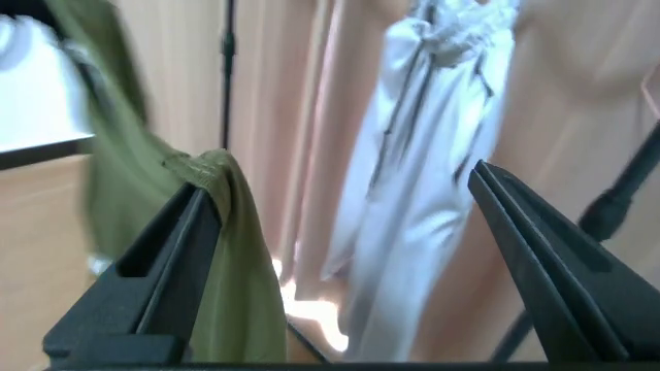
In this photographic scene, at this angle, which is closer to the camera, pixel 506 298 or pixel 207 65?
pixel 506 298

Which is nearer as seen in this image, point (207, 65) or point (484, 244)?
point (484, 244)

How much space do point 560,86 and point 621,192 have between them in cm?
26.4

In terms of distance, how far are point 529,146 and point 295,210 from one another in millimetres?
612

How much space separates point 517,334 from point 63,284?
3.980ft

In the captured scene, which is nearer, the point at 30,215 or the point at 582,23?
the point at 582,23

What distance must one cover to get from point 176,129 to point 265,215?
0.42 metres

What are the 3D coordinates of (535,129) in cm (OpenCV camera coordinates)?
(34.2, -9.4, 54.6)

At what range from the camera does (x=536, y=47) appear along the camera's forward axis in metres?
0.51

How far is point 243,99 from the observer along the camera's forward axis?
950 mm

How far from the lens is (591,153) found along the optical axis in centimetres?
51.6

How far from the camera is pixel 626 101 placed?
46.7 cm

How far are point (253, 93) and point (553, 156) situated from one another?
72.0cm

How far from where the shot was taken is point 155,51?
3.478ft

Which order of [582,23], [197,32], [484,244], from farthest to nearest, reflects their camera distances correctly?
1. [197,32]
2. [484,244]
3. [582,23]

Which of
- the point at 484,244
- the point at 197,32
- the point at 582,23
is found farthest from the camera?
the point at 197,32

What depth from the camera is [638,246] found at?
53.3cm

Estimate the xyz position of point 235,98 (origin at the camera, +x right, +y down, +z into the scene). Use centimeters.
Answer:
(-26.2, -25.2, 95.6)

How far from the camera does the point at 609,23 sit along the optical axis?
0.45 meters

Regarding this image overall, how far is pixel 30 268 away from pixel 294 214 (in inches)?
33.97

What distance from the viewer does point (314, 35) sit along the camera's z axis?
0.71 meters

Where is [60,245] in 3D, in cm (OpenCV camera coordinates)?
(-91.9, 20.3, 114.2)

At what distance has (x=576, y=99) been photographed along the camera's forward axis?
500 mm
